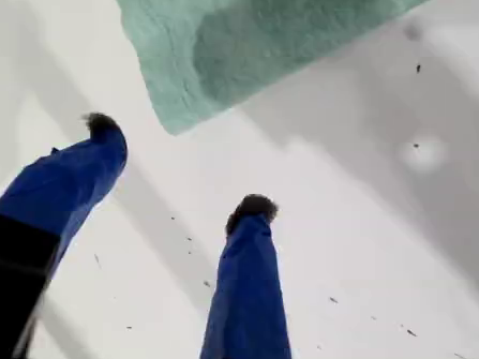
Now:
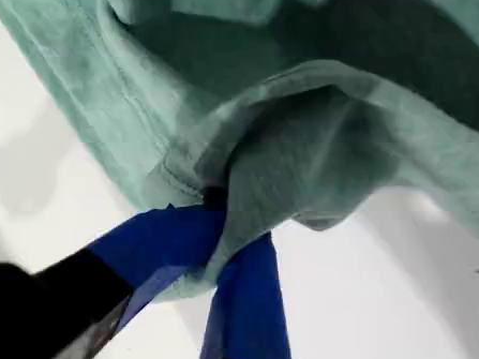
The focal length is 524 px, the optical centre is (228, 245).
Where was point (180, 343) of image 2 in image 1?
[160, 284]
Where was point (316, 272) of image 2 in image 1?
[269, 175]
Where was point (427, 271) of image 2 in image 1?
[370, 147]
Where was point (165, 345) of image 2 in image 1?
[147, 289]
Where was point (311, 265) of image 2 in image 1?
[263, 168]
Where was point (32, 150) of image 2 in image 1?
out of view
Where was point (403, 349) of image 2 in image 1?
[363, 238]
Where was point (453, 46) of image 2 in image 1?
out of view
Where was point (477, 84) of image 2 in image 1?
out of view
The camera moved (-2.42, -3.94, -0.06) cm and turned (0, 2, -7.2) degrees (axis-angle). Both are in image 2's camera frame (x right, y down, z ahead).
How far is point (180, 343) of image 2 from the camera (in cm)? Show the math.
In image 1: (160, 284)
Lens distortion: small
With the camera's turn undone = (160, 284) rotated by (0, -2, 7.2) degrees = (137, 274)
Shift in y = 274 - 343 = -69 px
Pixels from centre = 274 - 245 = 29 px
Depth = (focal length * move down - pixels from centre * move ahead) / shift = (524 * (-3.94) - 29 * (-0.06)) / (-69) = (-2064.56 - (-1.74)) / (-69) = -2062.82 / (-69) = 29.9 cm
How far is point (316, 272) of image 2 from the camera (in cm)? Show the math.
In image 1: (269, 175)
Lens distortion: small
With the camera's turn undone = (269, 175) rotated by (0, -2, 7.2) degrees = (259, 180)
Shift in y = 180 - 272 = -92 px
Pixels from centre = 180 - 245 = -65 px
Depth = (focal length * move down - pixels from centre * move ahead) / shift = (524 * (-3.94) - (-65) * (-0.06)) / (-92) = (-2064.56 - 3.9) / (-92) = -2068.46 / (-92) = 22.5 cm
